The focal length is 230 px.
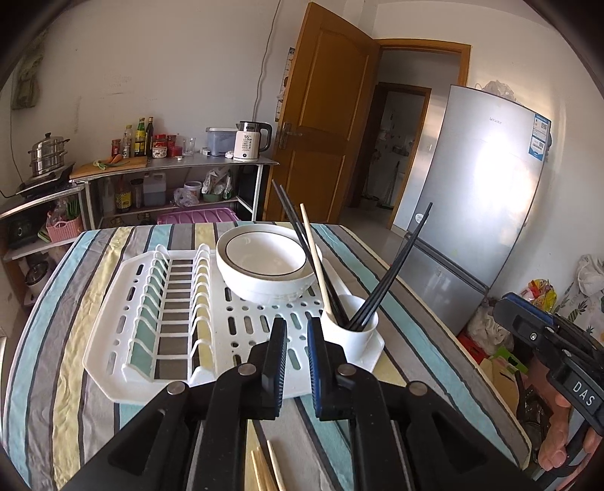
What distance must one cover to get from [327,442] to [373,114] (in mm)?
3489

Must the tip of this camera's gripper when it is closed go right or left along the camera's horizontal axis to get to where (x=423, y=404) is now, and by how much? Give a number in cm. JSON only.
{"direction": "right", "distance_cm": 3.9}

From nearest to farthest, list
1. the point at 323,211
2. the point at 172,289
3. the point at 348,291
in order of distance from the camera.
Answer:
the point at 172,289 < the point at 348,291 < the point at 323,211

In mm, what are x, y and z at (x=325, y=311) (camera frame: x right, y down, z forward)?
(30, 54, 265)

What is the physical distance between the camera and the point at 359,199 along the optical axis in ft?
11.056

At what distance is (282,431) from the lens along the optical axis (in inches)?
7.60

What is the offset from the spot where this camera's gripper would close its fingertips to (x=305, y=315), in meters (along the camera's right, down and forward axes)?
(0.009, 0.040, 0.208)

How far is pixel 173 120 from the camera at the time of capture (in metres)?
1.133

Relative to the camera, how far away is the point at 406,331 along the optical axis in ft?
1.167

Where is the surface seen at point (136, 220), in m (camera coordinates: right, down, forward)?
(-1.089, -0.296, 1.250)

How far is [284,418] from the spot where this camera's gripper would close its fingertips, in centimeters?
15.0

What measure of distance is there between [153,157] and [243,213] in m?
0.743

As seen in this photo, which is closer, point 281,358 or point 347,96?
point 281,358

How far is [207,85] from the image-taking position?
111.7 centimetres

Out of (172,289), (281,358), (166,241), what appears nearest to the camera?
(281,358)

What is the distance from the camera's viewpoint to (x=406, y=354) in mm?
312

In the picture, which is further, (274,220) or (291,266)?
(274,220)

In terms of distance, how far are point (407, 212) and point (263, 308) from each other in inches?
113.01

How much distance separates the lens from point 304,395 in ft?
0.773

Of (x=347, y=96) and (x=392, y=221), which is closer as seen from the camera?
(x=347, y=96)

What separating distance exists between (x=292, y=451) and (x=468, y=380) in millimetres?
303

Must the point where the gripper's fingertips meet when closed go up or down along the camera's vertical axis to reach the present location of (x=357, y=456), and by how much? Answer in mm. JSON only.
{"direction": "down", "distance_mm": 16}

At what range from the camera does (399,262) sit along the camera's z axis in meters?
0.274

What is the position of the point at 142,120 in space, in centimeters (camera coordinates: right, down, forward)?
(-97.1, -88.7, 97.8)

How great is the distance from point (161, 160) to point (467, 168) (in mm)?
1525

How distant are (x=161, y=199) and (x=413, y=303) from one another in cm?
148.5

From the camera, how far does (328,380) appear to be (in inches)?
2.93
